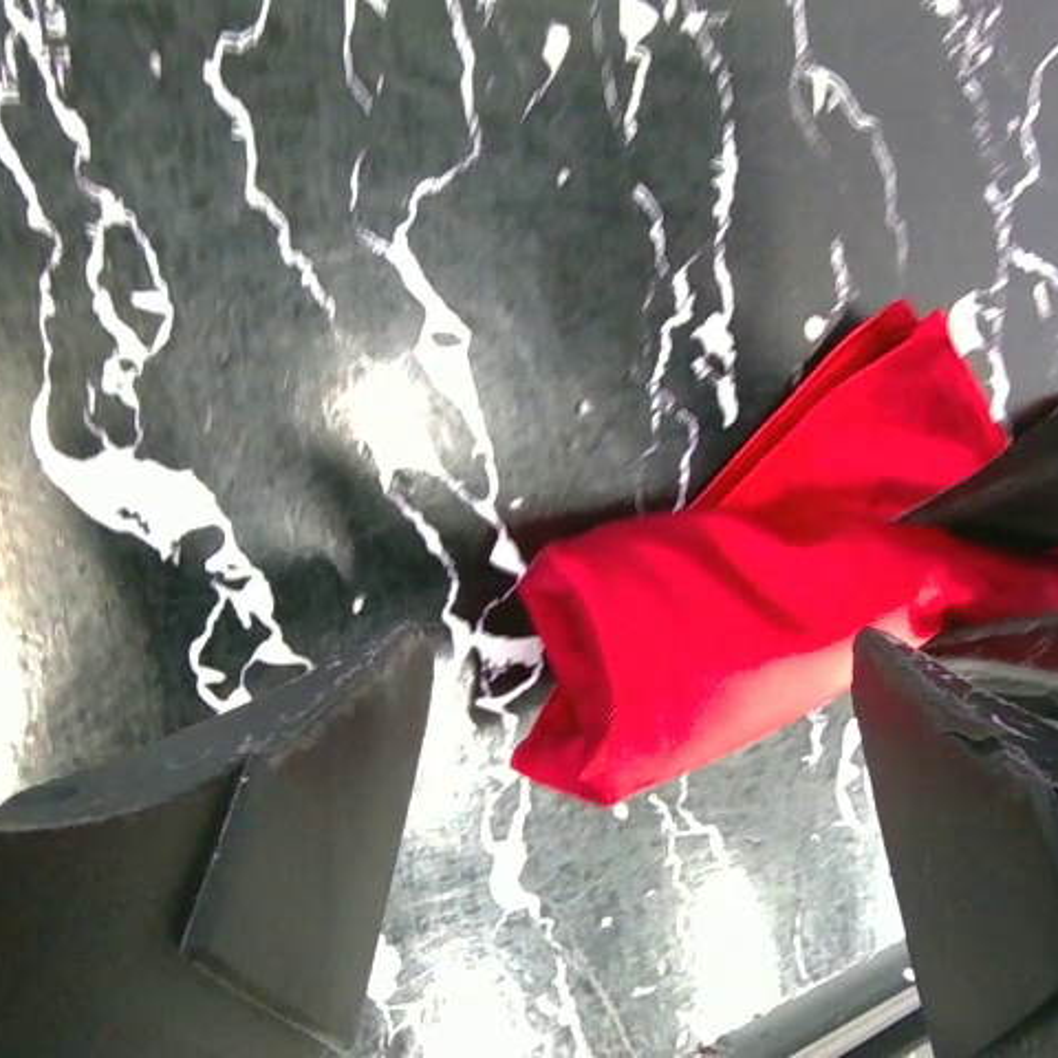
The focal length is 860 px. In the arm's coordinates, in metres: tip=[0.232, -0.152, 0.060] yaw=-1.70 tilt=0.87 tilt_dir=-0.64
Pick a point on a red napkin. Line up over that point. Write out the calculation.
Red napkin: pixel (695, 629)
Where the gripper would land: (591, 622)
Error right in the image: about 0.020 m
Error up in the image: about -0.002 m
Image right, in the arm's axes = (cos(yaw), sin(yaw)) = (cos(-1.70), sin(-1.70)) = (-0.129, -0.992)
Image up, in the arm's axes = (-sin(yaw), cos(yaw)) = (0.992, -0.129)
Move = error right * image right + error up * image up = 0.020 * (-0.129, -0.992) + (-0.002) * (0.992, -0.129) = (-0.005, -0.020) m
New position = tip + move = (0.232, -0.152) + (-0.005, -0.020) = (0.227, -0.172) m
Distance to move = sqrt((-0.005)^2 + (-0.020)^2) = 0.021 m
Lined up before moving (within 0.02 m)? 0.021 >= 0.02, so no
